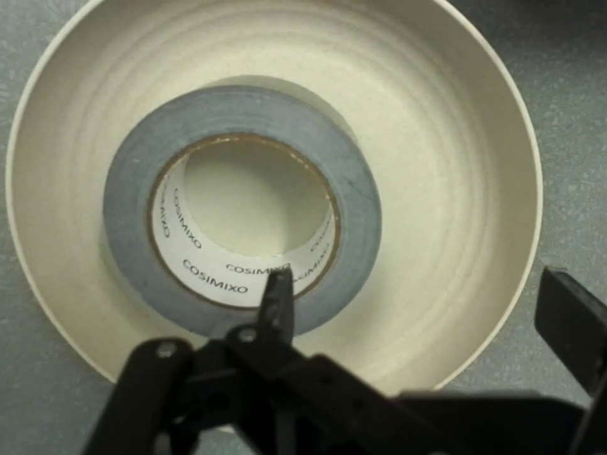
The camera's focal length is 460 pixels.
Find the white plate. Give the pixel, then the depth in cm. (435, 158), 23.4 centimetres
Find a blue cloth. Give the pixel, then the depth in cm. No blue cloth visible.
